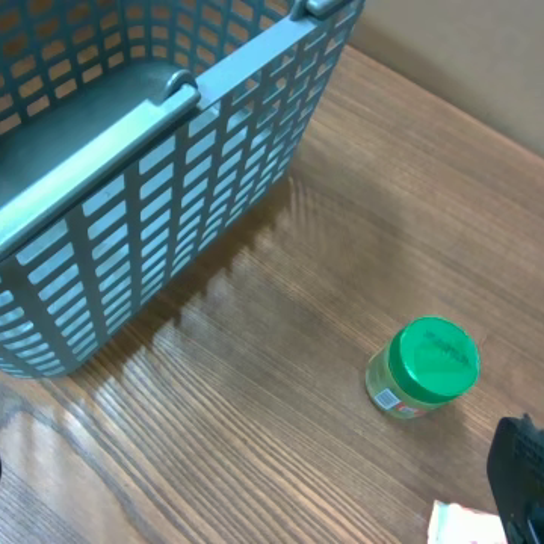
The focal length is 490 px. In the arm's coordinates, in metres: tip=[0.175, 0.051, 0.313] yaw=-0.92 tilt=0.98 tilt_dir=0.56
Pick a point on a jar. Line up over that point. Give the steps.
Jar: pixel (423, 369)
Spot straight below the gripper: (188, 522)
Gap right in the picture ≈ 0.170 m
Gap up in the picture ≈ 0.103 m
Picture right, in the arm's axes = (cos(yaw), sin(yaw)) = (cos(-0.92), sin(-0.92)) = (0.606, -0.796)
Picture up, in the arm's axes = (-sin(yaw), cos(yaw)) = (0.796, 0.606)
Move = gap right × picture right + gap up × picture up = 0.170 × (0.606, -0.796) + 0.103 × (0.796, 0.606) = (0.185, -0.073) m
New position = tip + move = (0.175, 0.051) + (0.185, -0.073) = (0.360, -0.022) m
Distance to move = √(0.185² + (-0.073)²) = 0.199 m
Lined up before the move (within 0.02 m)? 0.199 ≥ 0.02, so no
